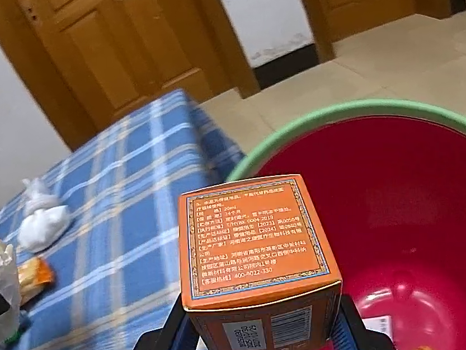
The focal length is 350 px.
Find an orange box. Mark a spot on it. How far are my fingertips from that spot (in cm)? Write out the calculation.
Where the fingertips would meet: pixel (271, 308), depth ≈ 12.9 cm
Orange box: pixel (258, 268), depth ≈ 9.3 cm
Forward = object depth - fingertip depth = 9.3 - 12.9 = -3.6 cm
Right of the fingertips ≈ -0.4 cm
Down from the fingertips ≈ -2.2 cm
Total distance = √(forward² + right² + down²) = √((-3.6)² + (-0.4)² + (-2.2)²) = 4.2 cm
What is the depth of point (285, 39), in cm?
153.1
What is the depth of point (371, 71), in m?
1.438
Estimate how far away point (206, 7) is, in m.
1.318
